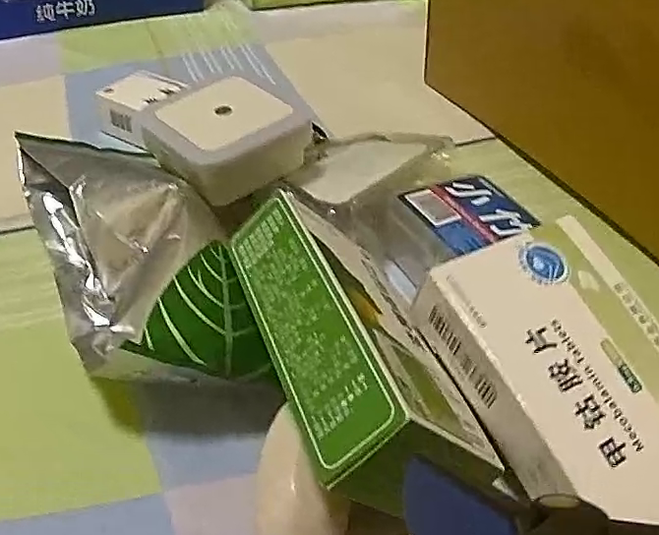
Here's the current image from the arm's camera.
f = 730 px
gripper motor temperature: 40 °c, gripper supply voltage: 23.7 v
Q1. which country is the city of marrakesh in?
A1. morocco

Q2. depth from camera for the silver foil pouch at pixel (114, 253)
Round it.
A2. 0.27 m

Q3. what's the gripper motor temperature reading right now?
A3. 40 °c

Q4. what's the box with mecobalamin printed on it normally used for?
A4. holding medicine tablets

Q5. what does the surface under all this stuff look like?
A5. patchwork of green, blue and cream

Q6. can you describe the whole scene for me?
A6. a bunch of packages is piled together on a colorful patterned surface, including a shiny silver pouch with a green leaf design, a green box and a white box with chinese writing. a rounded white box-like item sits behind them, and a big brownish-yellow box fills the upper right corner.

